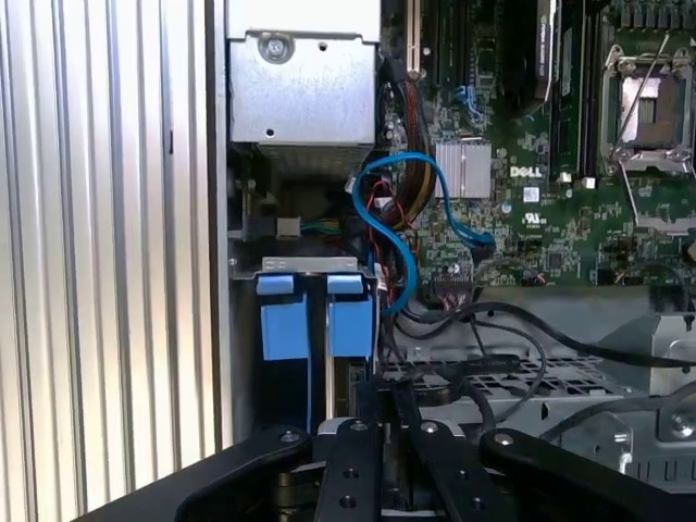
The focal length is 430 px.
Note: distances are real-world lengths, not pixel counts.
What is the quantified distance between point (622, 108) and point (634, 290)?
0.153 m

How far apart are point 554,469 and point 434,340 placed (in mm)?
274

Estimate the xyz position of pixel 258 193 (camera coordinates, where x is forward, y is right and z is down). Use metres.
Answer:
(0.218, -0.045, -0.037)

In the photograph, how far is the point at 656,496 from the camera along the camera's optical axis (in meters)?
0.076

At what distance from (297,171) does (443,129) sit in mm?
134

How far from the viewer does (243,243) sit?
20.7cm

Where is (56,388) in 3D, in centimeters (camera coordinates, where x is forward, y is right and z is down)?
(33.7, -23.1, 9.7)

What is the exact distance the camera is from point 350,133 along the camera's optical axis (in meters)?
0.186

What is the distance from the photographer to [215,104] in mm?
178

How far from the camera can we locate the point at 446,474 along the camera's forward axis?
8.4 cm

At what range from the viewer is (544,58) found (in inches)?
10.48

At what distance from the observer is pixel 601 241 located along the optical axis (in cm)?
35.3

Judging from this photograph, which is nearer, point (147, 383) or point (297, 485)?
point (297, 485)

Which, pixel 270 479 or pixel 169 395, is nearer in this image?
pixel 270 479

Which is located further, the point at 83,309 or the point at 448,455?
the point at 83,309

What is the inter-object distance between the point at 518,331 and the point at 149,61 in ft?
1.204

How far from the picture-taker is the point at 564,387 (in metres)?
0.292

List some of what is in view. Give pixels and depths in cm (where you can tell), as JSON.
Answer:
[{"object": "perforated metal cage", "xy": [488, 382], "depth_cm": 30.5}, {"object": "blue data cable", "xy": [401, 248]}]
